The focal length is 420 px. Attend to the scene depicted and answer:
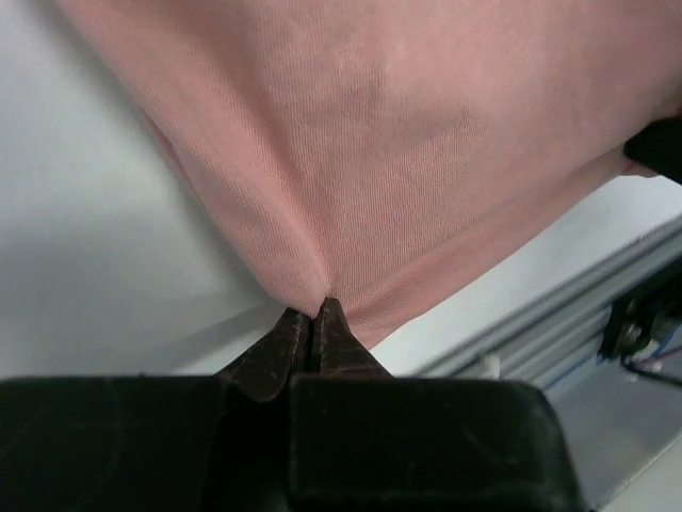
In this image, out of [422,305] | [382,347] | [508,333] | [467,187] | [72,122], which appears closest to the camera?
[72,122]

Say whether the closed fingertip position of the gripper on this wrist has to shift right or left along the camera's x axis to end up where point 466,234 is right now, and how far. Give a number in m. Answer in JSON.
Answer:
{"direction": "right", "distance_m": 0.059}

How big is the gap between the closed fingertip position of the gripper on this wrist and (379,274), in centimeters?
2.6

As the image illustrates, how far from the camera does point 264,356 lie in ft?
0.30

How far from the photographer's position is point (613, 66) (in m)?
0.16

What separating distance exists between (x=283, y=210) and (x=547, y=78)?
107 mm

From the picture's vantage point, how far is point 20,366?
120 millimetres

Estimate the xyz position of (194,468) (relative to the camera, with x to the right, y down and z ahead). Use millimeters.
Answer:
(-11, 17, 33)

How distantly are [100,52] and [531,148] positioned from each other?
14.5cm

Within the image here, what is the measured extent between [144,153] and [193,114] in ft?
0.06

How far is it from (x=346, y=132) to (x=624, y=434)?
0.62 m

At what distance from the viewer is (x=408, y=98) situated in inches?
5.02

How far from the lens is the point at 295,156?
12.7cm

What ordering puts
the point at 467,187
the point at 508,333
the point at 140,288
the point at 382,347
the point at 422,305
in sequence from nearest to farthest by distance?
the point at 140,288
the point at 467,187
the point at 422,305
the point at 382,347
the point at 508,333

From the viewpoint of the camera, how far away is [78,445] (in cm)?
3.1

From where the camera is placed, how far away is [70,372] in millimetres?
128

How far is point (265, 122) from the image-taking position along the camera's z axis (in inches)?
4.70

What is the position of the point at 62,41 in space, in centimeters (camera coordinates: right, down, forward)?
(-6.0, -4.9, 9.2)

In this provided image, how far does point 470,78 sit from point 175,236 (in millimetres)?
106

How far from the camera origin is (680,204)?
0.30 meters

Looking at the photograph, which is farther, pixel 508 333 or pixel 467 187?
pixel 508 333

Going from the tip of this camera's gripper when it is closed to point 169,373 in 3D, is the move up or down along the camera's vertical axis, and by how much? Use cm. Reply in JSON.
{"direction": "down", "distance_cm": 2.4}

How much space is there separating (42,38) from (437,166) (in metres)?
0.11

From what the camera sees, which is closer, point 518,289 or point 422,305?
point 422,305

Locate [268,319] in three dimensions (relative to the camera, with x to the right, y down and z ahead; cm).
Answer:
(-2.4, 2.2, 15.8)

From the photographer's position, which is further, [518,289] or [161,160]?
[518,289]

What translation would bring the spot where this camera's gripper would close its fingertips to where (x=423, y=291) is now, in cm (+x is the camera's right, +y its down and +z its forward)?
(4.2, -0.4, 2.2)
